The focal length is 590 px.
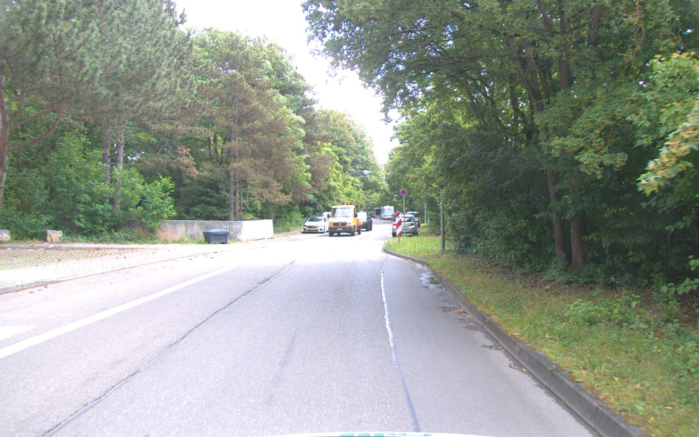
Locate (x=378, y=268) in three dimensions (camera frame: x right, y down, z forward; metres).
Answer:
(0.66, 1.47, 17.04)

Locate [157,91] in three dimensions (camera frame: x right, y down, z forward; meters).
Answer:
(-7.06, -4.19, 20.94)

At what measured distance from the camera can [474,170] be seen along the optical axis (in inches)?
549

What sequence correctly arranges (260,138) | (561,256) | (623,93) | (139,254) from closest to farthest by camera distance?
1. (623,93)
2. (561,256)
3. (139,254)
4. (260,138)

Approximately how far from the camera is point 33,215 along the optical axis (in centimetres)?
2397

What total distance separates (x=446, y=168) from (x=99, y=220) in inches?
707

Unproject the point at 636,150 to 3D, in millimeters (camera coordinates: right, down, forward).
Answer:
(3801, -831, 7945)

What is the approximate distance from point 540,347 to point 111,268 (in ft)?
43.9

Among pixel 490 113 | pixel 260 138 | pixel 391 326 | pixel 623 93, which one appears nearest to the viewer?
pixel 623 93

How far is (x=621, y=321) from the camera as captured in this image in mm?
6751

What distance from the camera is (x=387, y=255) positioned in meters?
22.4

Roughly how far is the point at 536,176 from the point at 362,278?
4.83 meters

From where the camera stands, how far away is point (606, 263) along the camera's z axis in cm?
995

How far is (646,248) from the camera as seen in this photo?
945 cm

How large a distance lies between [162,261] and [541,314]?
14.5 meters

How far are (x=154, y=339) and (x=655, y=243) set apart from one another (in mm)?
7686

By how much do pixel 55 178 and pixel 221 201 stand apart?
14.5 metres

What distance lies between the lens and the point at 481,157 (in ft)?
39.0

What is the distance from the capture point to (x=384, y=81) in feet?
49.7

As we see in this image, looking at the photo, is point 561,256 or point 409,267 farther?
point 409,267

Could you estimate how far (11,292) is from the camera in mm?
11337

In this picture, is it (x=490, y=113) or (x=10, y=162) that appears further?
(x=10, y=162)
